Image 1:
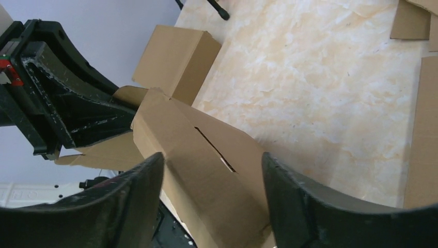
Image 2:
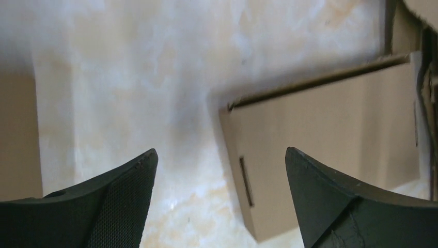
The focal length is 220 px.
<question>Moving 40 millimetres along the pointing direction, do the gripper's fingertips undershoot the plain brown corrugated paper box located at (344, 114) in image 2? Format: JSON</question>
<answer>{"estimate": true}</answer>
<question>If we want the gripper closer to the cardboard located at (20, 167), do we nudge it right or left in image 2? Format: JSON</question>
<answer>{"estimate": "left"}</answer>
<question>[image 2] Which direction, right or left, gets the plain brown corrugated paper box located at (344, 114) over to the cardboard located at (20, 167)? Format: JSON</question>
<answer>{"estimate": "left"}</answer>
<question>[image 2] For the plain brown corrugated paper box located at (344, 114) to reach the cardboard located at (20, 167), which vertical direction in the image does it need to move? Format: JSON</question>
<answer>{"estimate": "down"}</answer>
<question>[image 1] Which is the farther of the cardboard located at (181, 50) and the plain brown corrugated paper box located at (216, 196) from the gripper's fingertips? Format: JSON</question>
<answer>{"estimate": "cardboard"}</answer>
